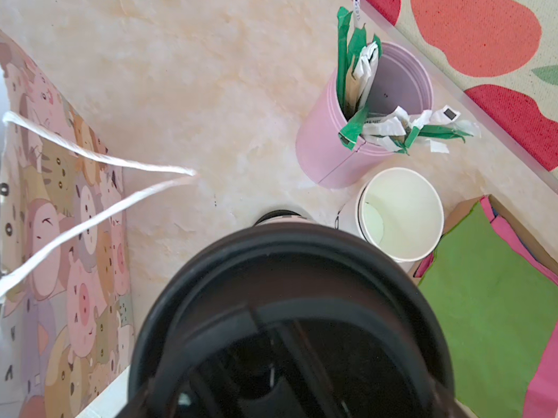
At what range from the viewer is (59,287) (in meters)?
0.225

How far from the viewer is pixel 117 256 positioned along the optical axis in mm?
365

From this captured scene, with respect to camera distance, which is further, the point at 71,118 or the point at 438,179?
the point at 438,179

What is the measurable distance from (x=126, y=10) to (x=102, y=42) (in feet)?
0.172

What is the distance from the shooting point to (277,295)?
7.8 centimetres

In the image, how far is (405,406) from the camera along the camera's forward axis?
82mm

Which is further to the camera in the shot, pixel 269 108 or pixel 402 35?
pixel 402 35

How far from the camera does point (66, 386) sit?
0.229m

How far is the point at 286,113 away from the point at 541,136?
402 mm

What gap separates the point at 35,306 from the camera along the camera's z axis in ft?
0.636

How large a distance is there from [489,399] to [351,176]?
0.293 meters

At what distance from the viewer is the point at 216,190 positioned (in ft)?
1.476

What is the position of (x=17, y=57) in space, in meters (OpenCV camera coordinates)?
(-0.141, -0.077, 0.194)

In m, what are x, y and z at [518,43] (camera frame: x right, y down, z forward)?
(0.323, -0.209, 0.462)

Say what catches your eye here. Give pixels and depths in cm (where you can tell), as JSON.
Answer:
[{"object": "plastic lid", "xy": [285, 308], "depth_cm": 7.6}, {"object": "black lid", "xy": [285, 265]}]

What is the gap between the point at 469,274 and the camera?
17.57 inches

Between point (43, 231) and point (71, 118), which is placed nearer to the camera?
point (43, 231)

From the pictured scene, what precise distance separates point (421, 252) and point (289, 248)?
0.291m
